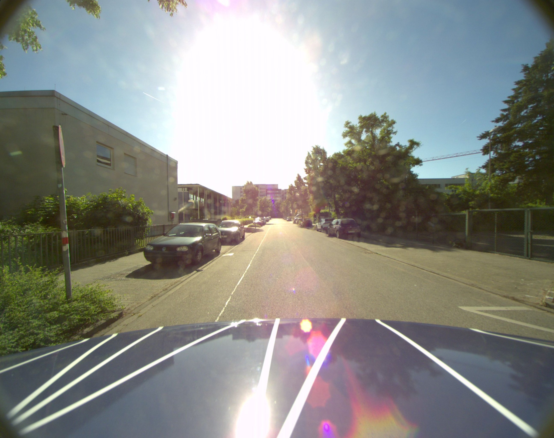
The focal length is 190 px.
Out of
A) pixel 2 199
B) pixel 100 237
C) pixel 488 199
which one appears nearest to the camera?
pixel 100 237

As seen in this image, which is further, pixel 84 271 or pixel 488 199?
pixel 488 199

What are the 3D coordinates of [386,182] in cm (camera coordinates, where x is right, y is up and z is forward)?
(1114, 395, 2008)

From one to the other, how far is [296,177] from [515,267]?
1374 inches

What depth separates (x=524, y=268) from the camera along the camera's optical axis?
609cm

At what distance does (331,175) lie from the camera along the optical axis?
21.9 metres

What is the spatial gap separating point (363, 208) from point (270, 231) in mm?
10321

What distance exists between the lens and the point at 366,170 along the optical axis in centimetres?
1837

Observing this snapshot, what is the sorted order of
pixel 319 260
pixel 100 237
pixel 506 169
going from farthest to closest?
pixel 506 169, pixel 100 237, pixel 319 260

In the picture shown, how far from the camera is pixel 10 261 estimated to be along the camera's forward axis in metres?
5.55

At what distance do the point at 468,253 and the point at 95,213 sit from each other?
53.2ft

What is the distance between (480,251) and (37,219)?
19759 mm

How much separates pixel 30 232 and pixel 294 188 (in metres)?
33.9

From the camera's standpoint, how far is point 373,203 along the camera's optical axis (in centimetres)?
1987

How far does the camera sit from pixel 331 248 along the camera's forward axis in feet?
35.5

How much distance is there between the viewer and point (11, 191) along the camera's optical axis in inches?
401

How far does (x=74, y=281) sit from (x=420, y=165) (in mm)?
29348

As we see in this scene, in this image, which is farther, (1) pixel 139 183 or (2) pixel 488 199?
(2) pixel 488 199

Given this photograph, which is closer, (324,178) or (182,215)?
(324,178)

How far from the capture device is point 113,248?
839 cm

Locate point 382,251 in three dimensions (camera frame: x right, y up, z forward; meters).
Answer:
(5.18, -1.51, 9.65)

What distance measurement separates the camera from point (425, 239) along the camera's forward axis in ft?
48.2

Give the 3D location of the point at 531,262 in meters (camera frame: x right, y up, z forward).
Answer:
(8.46, -1.37, 6.50)
